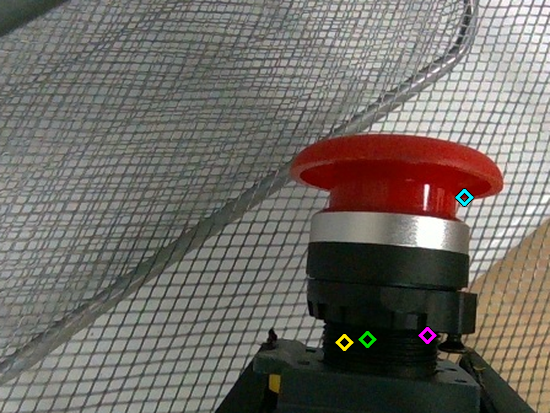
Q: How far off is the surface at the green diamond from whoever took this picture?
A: about 7.6 centimetres
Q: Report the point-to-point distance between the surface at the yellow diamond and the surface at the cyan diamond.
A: about 3.3 centimetres
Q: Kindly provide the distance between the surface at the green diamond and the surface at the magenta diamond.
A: about 1.0 centimetres
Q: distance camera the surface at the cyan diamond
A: about 8.5 centimetres
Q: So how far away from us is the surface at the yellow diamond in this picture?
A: about 7.8 centimetres
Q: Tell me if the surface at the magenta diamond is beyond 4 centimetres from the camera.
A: yes
